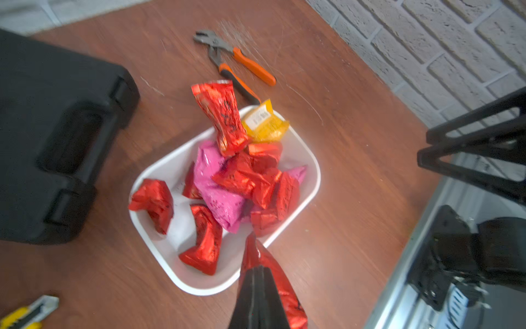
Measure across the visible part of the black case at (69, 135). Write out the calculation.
True span ≈ 24.0 cm
Edges: (69, 51), (69, 240)
Apparent span = 240 − 51 = 189 px
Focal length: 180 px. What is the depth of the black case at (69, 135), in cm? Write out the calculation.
Distance from the camera = focal length × true span ÷ apparent span = 180 × 24.0 ÷ 189 = 22.9 cm
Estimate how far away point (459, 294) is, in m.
0.348
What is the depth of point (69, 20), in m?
0.350
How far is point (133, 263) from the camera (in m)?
0.252
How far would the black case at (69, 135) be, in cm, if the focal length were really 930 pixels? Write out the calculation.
Distance from the camera = focal length × true span ÷ apparent span = 930 × 24.0 ÷ 189 = 118.1 cm
